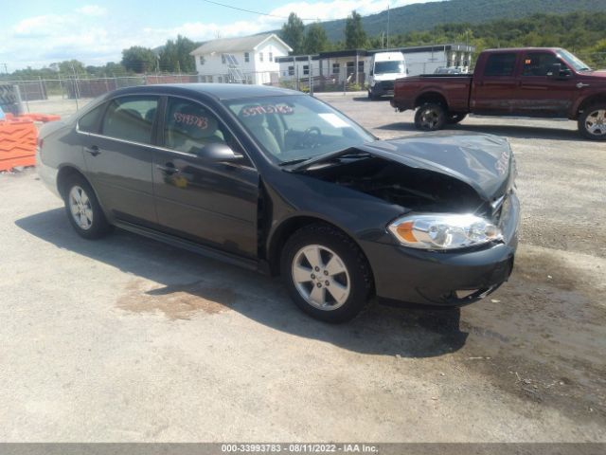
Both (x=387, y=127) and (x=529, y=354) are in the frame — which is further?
(x=387, y=127)

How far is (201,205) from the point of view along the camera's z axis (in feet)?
12.8

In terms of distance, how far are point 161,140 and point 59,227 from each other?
2.45m

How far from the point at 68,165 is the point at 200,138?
2051mm

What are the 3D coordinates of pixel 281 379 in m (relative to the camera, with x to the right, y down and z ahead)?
(-0.13, 0.92, 2.85)

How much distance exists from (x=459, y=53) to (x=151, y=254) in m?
50.3

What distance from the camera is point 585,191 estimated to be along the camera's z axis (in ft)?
21.9

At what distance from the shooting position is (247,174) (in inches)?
141

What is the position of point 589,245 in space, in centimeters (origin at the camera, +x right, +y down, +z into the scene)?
(292, 19, 480)

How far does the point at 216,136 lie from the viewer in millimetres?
3850

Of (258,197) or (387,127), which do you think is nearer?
(258,197)

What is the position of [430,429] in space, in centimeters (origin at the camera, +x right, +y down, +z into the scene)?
(66, 104, 242)

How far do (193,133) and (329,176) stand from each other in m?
1.39

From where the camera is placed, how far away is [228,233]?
381cm

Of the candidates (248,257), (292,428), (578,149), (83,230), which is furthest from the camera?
(578,149)

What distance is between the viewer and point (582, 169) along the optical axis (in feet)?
26.0

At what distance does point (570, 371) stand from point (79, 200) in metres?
4.83

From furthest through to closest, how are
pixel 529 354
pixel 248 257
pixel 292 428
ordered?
1. pixel 248 257
2. pixel 529 354
3. pixel 292 428

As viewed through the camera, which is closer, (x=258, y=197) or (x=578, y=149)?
(x=258, y=197)

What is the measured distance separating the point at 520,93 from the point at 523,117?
0.58m

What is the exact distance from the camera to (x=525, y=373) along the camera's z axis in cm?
285

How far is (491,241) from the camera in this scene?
9.88 feet

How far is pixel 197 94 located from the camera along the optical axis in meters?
4.05
